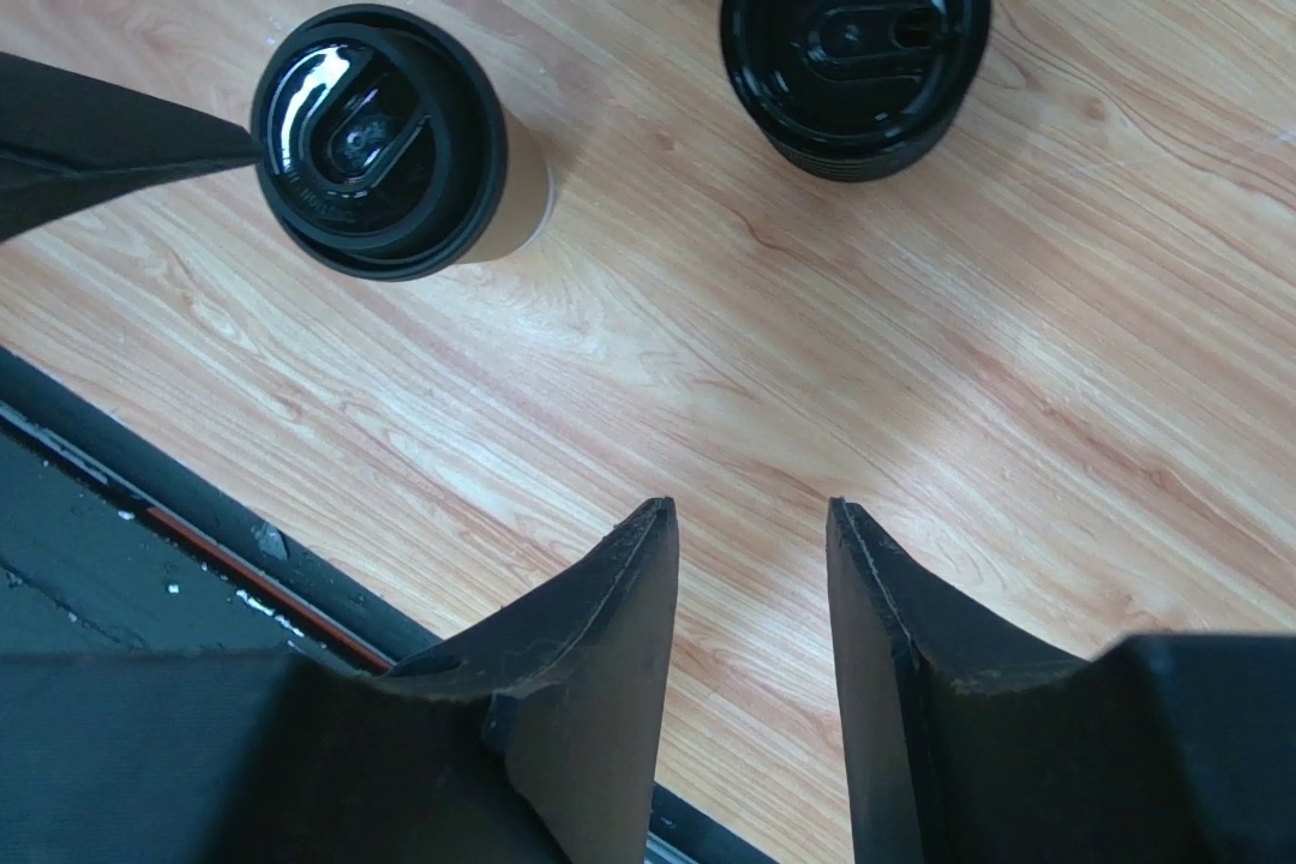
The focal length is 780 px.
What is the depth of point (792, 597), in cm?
36.5
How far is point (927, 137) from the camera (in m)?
0.27
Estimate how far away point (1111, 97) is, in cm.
32.2
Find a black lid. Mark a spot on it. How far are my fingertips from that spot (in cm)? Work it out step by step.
Where the fingertips would meet: at (748, 518), depth ≈ 14.9 cm
Black lid: at (850, 70), depth ≈ 27.3 cm
Forward = object depth - fingertip depth = 27.3 - 14.9 = 12.4 cm
Right of the fingertips ≈ 3.5 cm
Down from the fingertips ≈ -14.4 cm
Total distance = sqrt(forward^2 + right^2 + down^2) = sqrt(12.4^2 + 3.5^2 + (-14.4)^2) = 19.3 cm
